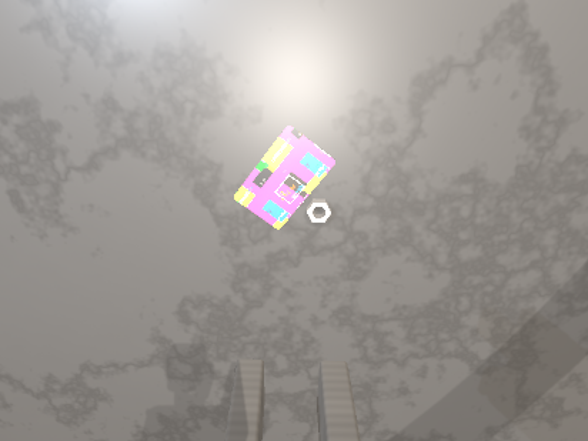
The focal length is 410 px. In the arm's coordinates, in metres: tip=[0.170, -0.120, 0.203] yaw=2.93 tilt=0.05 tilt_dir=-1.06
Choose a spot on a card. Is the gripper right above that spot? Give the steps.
Card: pixel (284, 177)
Spot straight below the gripper: (298, 160)
Gap right in the picture ≈ -0.012 m
Gap up in the picture ≈ -0.017 m
Picture right, in the arm's axes = (cos(yaw), sin(yaw)) = (cos(2.93), sin(2.93)) = (-0.978, 0.210)
Picture up, in the arm's axes = (-sin(yaw), cos(yaw)) = (-0.210, -0.978)
Move = gap right × picture right + gap up × picture up = -0.012 × (-0.978, 0.210) + (-0.017) × (-0.210, -0.978) = (0.015, 0.014) m
New position = tip + move = (0.170, -0.120) + (0.015, 0.014) = (0.185, -0.106) m
Length of the move = √(0.015² + 0.014²) = 0.021 m
Lined up (within 0.02 m)? 0.021 ≥ 0.02, so no
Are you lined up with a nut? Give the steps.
Nut: pixel (314, 216)
Spot straight below the gripper: (298, 160)
Gap right in the picture ≈ 0.017 m
Gap up in the picture ≈ -0.052 m
Picture right, in the arm's axes = (cos(yaw), sin(yaw)) = (cos(2.93), sin(2.93)) = (-0.978, 0.210)
Picture up, in the arm's axes = (-sin(yaw), cos(yaw)) = (-0.210, -0.978)
Move = gap right × picture right + gap up × picture up = 0.017 × (-0.978, 0.210) + (-0.052) × (-0.210, -0.978) = (-0.006, 0.054) m
New position = tip + move = (0.170, -0.120) + (-0.006, 0.054) = (0.164, -0.066) m
Length of the move = √((-0.006)² + 0.054²) = 0.054 m
Lined up (within 0.02 m)? 0.054 ≥ 0.02, so no
